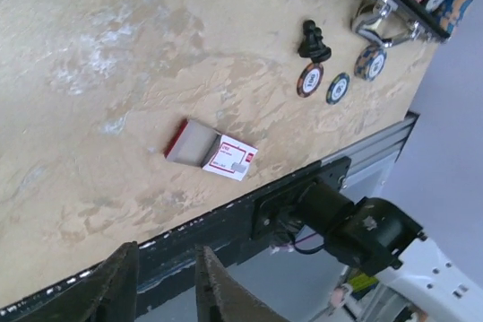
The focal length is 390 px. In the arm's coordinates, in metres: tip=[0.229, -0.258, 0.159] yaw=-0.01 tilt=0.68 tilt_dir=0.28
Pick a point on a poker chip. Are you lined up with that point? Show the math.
Poker chip: pixel (340, 84)
Where the gripper would land, going straight down: (27, 108)
Gap right in the image ≈ 0.363 m
Gap up in the image ≈ -0.073 m (measured parallel to the ground, though from here the point appears above the landing spot)
Image right, in the arm's axes = (cos(yaw), sin(yaw)) = (cos(-0.01), sin(-0.01)) = (1.000, -0.010)
Image up, in the arm's axes = (-sin(yaw), cos(yaw)) = (0.010, 1.000)
Move = gap right × image right + gap up × image up = 0.363 × (1.000, -0.010) + (-0.073) × (0.010, 1.000) = (0.362, -0.077) m
Goal = tip + move = (0.229, -0.258) + (0.362, -0.077) = (0.591, -0.335) m
Length of the move = √(0.362² + (-0.077)²) = 0.370 m
Lined up (within 0.02 m)? 0.370 ≥ 0.02, so no
